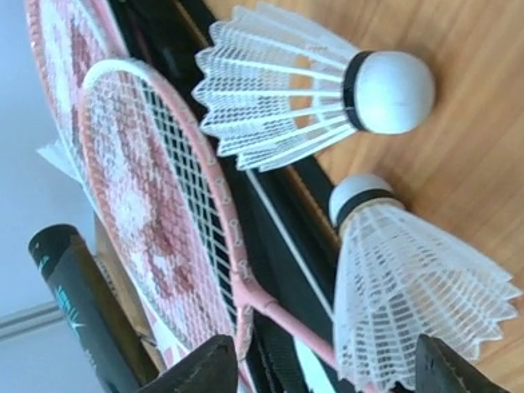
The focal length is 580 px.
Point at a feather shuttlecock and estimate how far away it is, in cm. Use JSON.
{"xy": [296, 88], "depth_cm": 19.5}
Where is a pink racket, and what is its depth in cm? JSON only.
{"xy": [157, 179], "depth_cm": 35.2}
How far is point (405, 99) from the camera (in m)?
0.18
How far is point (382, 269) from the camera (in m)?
0.19
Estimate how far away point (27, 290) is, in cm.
94.2
